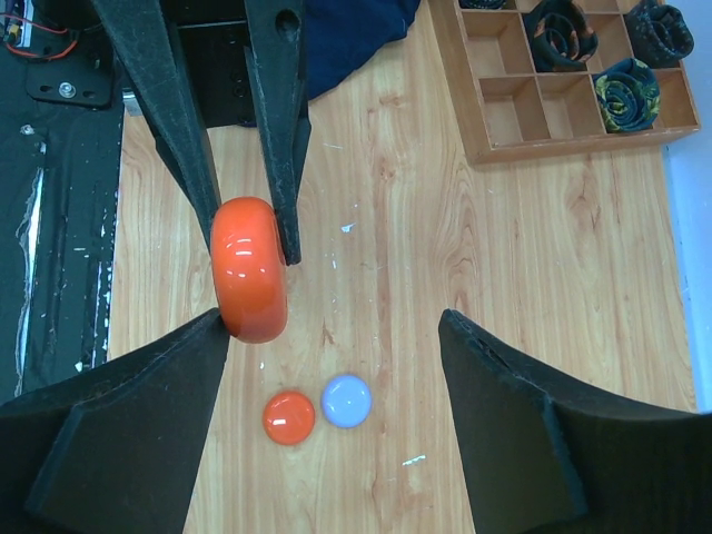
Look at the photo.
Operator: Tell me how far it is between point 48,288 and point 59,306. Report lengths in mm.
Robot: It comes to 18 mm.
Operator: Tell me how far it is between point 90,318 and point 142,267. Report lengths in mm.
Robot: It comes to 63 mm.
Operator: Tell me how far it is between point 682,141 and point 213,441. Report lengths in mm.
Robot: It comes to 736 mm.
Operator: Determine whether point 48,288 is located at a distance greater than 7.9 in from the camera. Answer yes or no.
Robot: yes
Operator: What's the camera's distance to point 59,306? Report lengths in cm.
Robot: That's 37.9 cm.
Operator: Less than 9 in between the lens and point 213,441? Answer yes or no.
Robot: no
